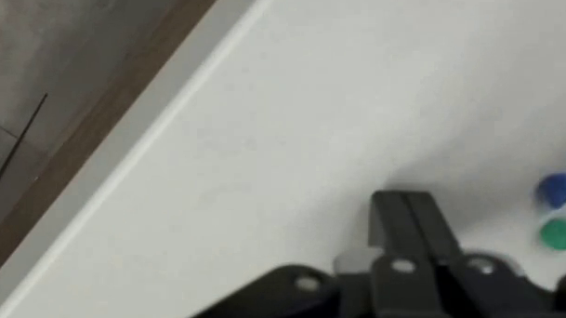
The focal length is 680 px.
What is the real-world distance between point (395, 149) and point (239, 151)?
0.125 ft

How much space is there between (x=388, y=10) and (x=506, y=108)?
39 mm

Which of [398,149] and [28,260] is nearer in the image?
[398,149]

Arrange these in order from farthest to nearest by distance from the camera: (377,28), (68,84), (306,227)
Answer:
(68,84) → (306,227) → (377,28)

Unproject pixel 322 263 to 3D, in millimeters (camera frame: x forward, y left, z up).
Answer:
(181, -11, -28)

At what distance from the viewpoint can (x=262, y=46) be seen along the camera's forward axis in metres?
0.152

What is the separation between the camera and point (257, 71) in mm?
155

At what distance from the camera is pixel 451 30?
6.07 inches

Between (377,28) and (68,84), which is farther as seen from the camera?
(68,84)

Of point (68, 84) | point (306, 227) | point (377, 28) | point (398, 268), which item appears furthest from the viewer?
point (68, 84)

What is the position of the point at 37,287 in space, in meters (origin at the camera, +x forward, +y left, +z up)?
(0.176, 0.064, -0.033)

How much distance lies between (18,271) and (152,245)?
45 millimetres

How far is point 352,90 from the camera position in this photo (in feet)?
0.521

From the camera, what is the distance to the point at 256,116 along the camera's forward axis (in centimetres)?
16.0

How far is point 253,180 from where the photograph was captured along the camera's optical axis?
16.7 centimetres

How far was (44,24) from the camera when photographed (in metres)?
0.990

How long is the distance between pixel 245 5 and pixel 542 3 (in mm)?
66

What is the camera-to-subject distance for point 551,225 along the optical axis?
0.180m

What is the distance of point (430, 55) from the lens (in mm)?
157

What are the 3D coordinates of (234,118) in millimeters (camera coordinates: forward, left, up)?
(159, 11, 9)

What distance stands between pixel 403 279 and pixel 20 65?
0.992 m

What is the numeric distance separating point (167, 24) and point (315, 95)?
26.7 centimetres

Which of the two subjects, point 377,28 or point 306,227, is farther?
point 306,227
